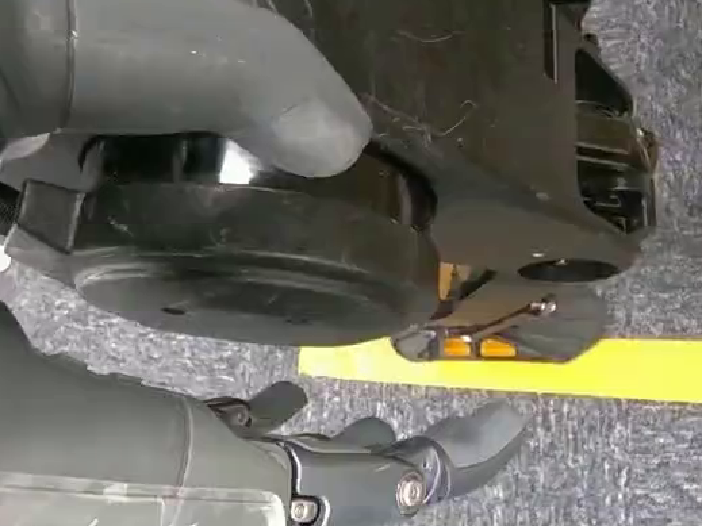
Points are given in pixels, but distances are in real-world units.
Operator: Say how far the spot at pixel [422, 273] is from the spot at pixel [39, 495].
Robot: approx. 10.7 cm
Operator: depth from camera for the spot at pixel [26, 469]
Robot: approx. 7.1 cm
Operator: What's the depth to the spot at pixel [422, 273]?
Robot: approx. 15.8 cm
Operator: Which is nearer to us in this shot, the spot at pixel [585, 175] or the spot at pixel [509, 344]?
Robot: the spot at pixel [585, 175]
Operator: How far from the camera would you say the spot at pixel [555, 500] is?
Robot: approx. 49.0 cm
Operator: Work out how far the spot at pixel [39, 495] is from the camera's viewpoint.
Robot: approx. 7.1 cm
